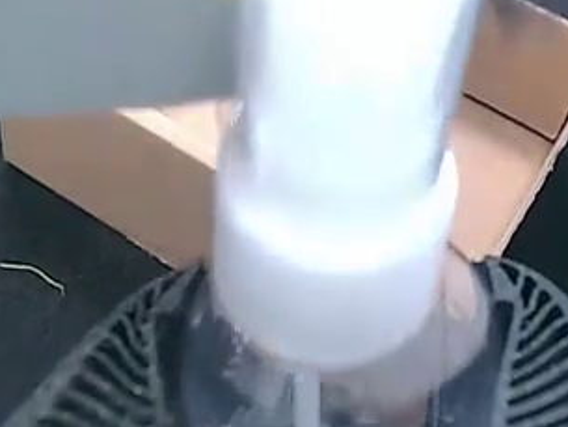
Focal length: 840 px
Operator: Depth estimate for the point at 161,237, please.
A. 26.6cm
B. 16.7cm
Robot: A
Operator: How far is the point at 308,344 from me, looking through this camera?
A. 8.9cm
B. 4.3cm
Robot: A
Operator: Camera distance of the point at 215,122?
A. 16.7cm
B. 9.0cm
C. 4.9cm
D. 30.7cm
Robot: D
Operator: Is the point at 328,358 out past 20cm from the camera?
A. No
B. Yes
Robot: A
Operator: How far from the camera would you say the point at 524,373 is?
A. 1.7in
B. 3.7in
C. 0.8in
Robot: B
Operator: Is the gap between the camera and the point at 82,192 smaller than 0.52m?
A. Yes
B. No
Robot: A
